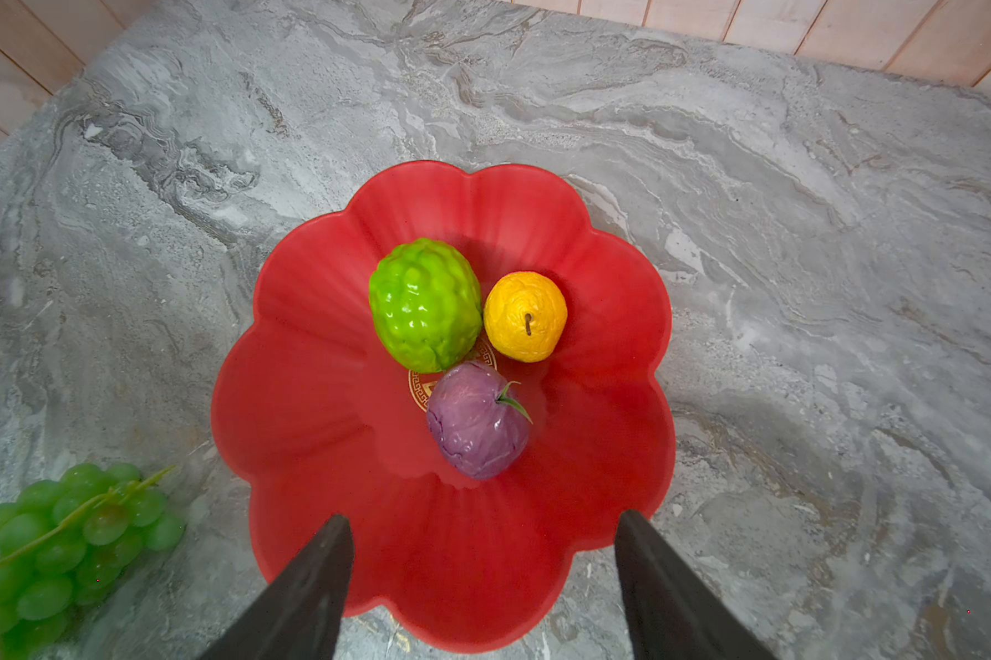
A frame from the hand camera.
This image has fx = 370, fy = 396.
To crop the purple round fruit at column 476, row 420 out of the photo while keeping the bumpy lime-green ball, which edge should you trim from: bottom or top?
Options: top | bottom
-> bottom
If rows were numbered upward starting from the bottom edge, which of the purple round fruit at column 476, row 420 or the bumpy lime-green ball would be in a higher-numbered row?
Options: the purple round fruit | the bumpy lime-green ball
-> the bumpy lime-green ball
